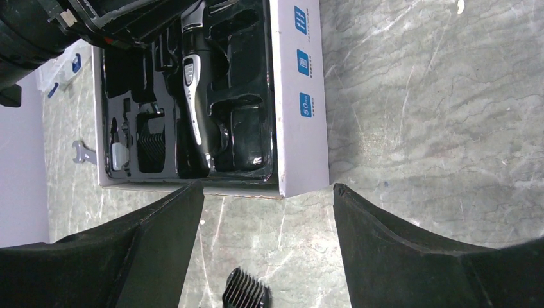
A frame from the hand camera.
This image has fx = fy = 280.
Query: What depth would a depth sensor at the camera report for the loose comb near (246,294)?
Result: Depth: 0.264 m.
Query: How much distance separates the camera from the spot at pixel (412,25)?
Result: I'd say 0.177 m.
Query: Which has more distance from the camera: the spot at pixel (115,135) or the spot at pixel (391,219)?
Result: I think the spot at pixel (115,135).
Query: Depth reading at the spot at pixel (408,110)?
Result: I'd estimate 0.180 m.
Query: Q: distance between the spot at pixel (27,146) and the loose comb near (246,294)?
Result: About 0.712 m, straight-line.
Query: Compute the depth difference, the spot at pixel (27,146) minus the spot at pixel (274,86).
Result: It's 0.493 m farther away.
Query: What's the distance from my viewpoint to the spot at pixel (72,81)?
Result: Close to 0.541 m.
